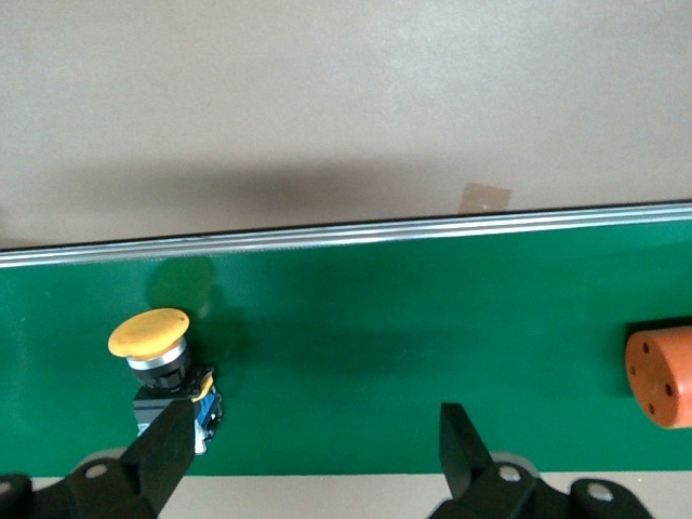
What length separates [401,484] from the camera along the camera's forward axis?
1.143 feet

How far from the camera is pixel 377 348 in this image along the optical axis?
22.4 cm

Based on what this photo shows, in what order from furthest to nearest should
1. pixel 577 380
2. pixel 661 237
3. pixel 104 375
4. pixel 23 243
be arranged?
pixel 23 243
pixel 104 375
pixel 577 380
pixel 661 237

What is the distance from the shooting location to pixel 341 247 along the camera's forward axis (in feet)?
0.677

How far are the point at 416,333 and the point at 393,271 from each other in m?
0.037

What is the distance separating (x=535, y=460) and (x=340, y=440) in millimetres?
114

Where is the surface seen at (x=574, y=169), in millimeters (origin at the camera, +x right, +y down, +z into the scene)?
(138, -56, 254)

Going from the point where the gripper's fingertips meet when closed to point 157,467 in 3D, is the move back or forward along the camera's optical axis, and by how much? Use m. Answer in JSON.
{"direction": "back", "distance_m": 0.043}

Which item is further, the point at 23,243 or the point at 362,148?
the point at 23,243

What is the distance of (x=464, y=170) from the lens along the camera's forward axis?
25.9 cm

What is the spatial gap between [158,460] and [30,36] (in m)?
0.272

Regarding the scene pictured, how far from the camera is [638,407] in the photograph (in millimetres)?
224

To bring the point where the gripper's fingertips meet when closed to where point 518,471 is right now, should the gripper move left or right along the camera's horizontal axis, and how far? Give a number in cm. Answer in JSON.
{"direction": "right", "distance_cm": 5.3}

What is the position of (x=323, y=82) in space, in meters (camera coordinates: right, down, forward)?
(-0.015, -0.106, 0.249)

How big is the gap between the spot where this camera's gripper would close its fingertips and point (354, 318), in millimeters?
64

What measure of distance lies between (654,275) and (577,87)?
115 mm

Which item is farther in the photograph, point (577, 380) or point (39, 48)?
point (39, 48)

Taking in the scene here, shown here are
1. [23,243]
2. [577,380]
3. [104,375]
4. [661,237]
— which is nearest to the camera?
[661,237]

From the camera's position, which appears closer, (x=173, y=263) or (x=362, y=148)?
(x=173, y=263)

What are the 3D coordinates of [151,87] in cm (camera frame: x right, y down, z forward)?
(-12.2, -10.8, 25.7)

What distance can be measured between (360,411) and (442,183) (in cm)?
14.7

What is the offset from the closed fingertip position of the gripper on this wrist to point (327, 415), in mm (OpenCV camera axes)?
(-2, 30, 78)

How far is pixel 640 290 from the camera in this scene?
0.203 meters

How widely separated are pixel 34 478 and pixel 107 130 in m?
0.238

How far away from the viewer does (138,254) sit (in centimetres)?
22.1

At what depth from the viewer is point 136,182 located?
27.8 centimetres

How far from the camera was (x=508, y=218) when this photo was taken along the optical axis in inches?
8.37
